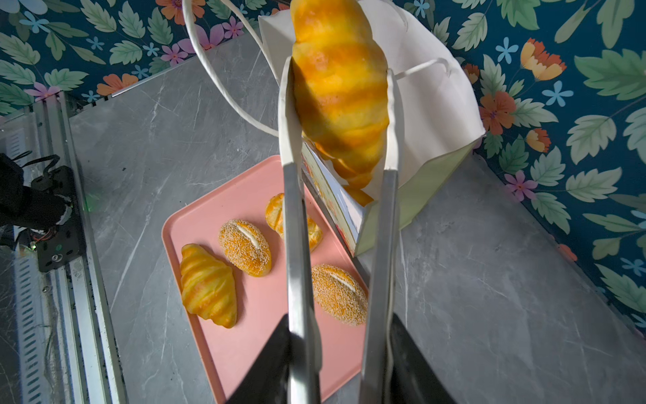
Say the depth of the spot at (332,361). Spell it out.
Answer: Thirty-five centimetres.
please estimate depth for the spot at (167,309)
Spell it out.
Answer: Thirty-nine centimetres.
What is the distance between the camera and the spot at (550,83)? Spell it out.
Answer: Thirty-two centimetres.
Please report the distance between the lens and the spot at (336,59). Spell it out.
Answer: Eleven centimetres.
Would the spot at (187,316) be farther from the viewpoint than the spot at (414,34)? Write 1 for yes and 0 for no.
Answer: 1
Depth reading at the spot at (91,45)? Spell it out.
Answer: Fifty-three centimetres.
